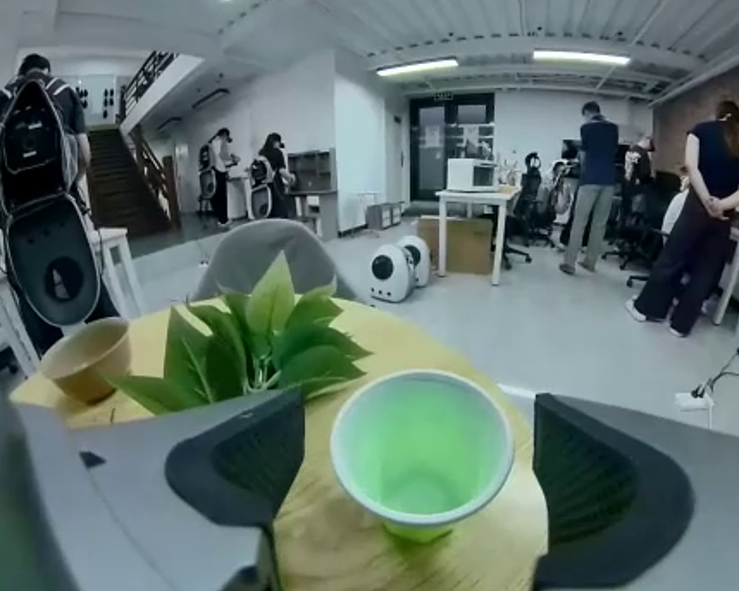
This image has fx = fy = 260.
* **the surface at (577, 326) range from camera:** 1.4m
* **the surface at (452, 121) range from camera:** 4.3m
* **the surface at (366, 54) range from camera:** 3.1m
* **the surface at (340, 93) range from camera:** 3.2m
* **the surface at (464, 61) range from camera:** 2.9m
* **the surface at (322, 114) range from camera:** 3.3m
